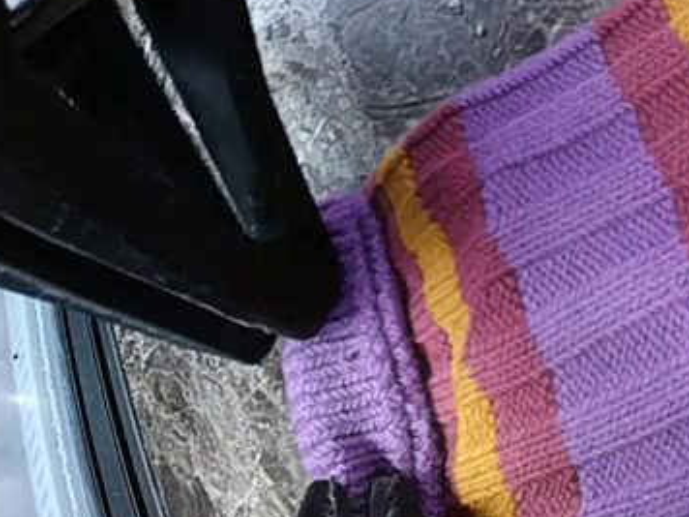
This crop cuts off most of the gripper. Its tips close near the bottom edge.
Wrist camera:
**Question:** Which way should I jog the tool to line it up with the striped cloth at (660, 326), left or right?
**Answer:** Right

